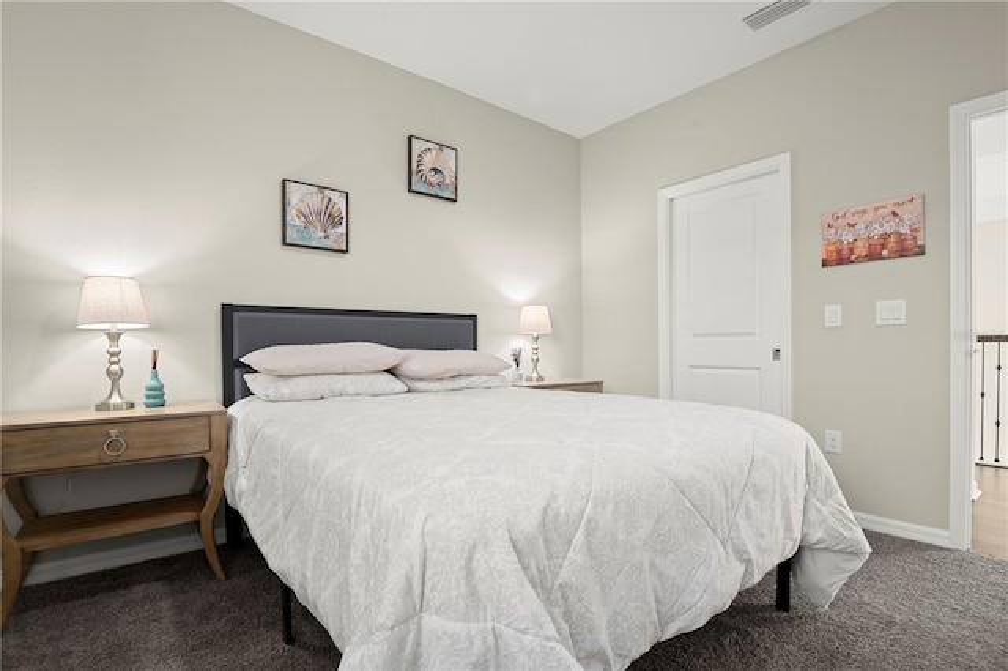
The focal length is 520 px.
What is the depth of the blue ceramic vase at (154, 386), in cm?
213.3
